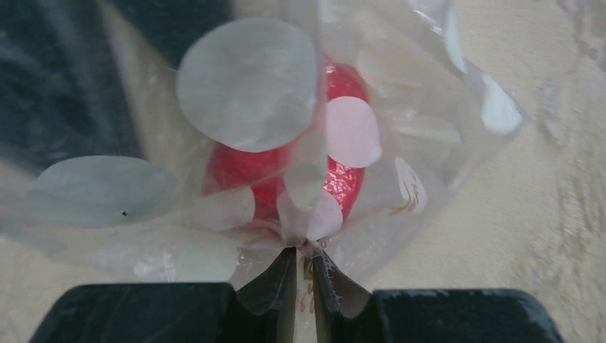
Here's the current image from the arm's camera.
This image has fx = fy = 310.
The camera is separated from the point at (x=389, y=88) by 0.190 m.
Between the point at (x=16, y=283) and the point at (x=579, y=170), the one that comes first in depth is the point at (x=16, y=283).
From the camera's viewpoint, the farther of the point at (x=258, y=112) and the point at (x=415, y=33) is the point at (x=415, y=33).
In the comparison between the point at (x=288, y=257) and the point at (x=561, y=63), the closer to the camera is the point at (x=288, y=257).
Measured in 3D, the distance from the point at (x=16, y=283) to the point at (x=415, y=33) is 0.270 m.
